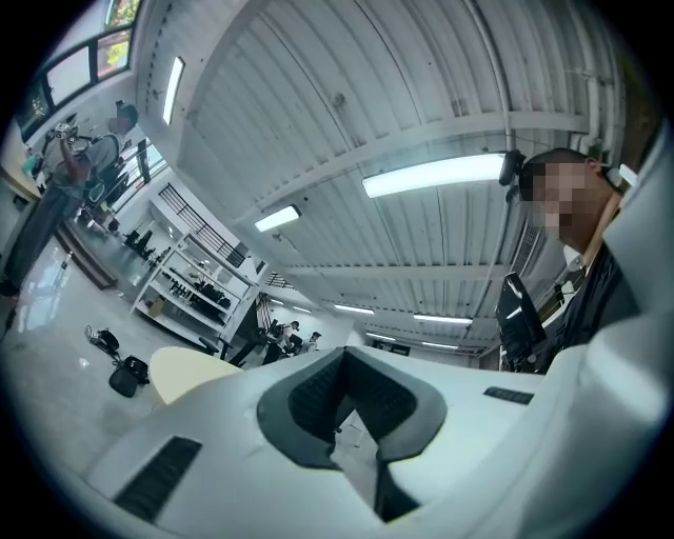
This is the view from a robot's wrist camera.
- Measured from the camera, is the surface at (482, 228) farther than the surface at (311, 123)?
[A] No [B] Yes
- [B] Yes
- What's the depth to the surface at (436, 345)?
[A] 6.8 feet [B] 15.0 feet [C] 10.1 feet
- [B] 15.0 feet
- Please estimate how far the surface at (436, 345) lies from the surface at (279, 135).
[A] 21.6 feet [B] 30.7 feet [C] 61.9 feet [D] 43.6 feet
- [A] 21.6 feet
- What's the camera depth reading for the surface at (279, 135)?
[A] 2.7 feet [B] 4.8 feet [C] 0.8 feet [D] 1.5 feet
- [B] 4.8 feet
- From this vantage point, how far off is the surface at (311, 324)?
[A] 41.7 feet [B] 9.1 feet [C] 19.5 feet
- [C] 19.5 feet
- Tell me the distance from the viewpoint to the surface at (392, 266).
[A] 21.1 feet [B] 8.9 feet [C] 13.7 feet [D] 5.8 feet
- [B] 8.9 feet
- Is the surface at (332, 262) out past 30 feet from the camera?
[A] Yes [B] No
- [B] No
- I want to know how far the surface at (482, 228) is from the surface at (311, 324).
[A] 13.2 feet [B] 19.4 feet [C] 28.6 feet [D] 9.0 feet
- [B] 19.4 feet
